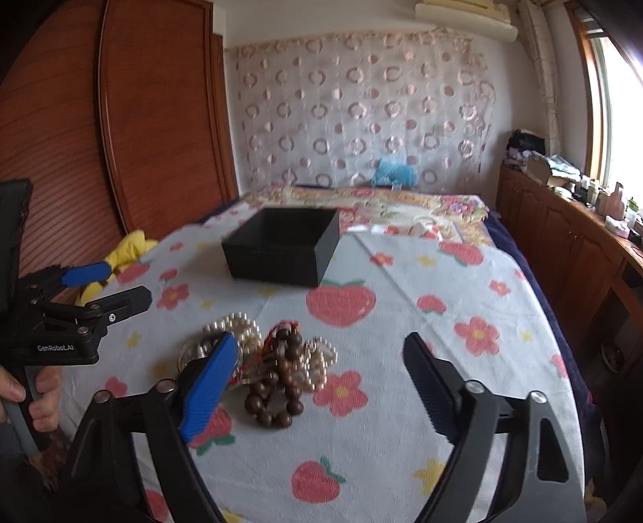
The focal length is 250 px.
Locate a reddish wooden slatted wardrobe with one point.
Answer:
(161, 121)

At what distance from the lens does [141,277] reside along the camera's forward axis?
0.347 metres

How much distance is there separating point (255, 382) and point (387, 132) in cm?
211.6

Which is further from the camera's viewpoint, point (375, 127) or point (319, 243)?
point (375, 127)

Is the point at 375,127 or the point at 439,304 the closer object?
the point at 439,304

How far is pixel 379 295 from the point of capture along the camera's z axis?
28.2cm

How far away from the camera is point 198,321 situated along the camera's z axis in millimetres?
260

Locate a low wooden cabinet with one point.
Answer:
(563,241)

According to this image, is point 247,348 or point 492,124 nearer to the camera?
point 247,348

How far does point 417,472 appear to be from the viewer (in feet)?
0.392

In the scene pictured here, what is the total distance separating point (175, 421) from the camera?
5.5 cm

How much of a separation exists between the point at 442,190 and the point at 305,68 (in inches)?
62.42

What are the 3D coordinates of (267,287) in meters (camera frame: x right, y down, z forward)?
(-0.067, 0.021, 0.306)

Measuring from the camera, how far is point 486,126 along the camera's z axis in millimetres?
1442

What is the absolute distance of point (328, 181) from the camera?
2134mm

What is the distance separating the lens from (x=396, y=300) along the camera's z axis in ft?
0.890

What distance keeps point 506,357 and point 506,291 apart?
11.5 cm

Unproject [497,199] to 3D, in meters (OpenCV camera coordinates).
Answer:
(1.581, -0.637, 1.729)

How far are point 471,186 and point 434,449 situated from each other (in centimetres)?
222.8
